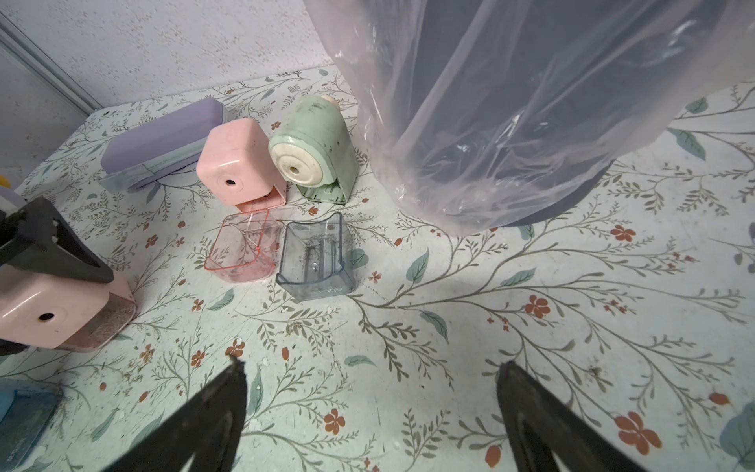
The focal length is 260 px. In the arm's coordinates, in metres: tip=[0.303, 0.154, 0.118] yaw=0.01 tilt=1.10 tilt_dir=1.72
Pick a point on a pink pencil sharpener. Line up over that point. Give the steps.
Pink pencil sharpener: pixel (237, 171)
Going straight down, the gripper lands at: (414, 406)
Error right in the image ~ -0.141 m
Error up in the image ~ 0.168 m
Image right, in the arm's axes = (cos(yaw), sin(yaw)) = (cos(0.01), sin(0.01)) = (1.000, 0.010)
Image up, in the arm's axes = (-sin(yaw), cos(yaw)) = (-0.010, 1.000)
Move = error right * image right + error up * image up = -0.141 * (1.000, 0.010) + 0.168 * (-0.010, 1.000) = (-0.143, 0.167) m
Goal = tip + move = (0.303, 0.154) + (-0.143, 0.167) = (0.160, 0.321) m
Distance to move = sqrt((-0.143)**2 + 0.167**2) = 0.220 m
Already lined up (within 0.02 m)? 0.220 >= 0.02, so no
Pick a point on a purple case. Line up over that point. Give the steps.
Purple case: pixel (161, 146)
Going straight down, the gripper lands at: (414, 406)
Error right in the image ~ -0.318 m
Error up in the image ~ 0.280 m
Image right, in the arm's axes = (cos(yaw), sin(yaw)) = (cos(0.01), sin(0.01)) = (1.000, 0.010)
Image up, in the arm's axes = (-sin(yaw), cos(yaw)) = (-0.010, 1.000)
Move = error right * image right + error up * image up = -0.318 * (1.000, 0.010) + 0.280 * (-0.010, 1.000) = (-0.321, 0.277) m
Goal = tip + move = (0.303, 0.154) + (-0.321, 0.277) = (-0.018, 0.431) m
Distance to move = sqrt((-0.321)**2 + 0.277**2) = 0.424 m
Already lined up (within 0.02 m)? 0.424 >= 0.02, so no
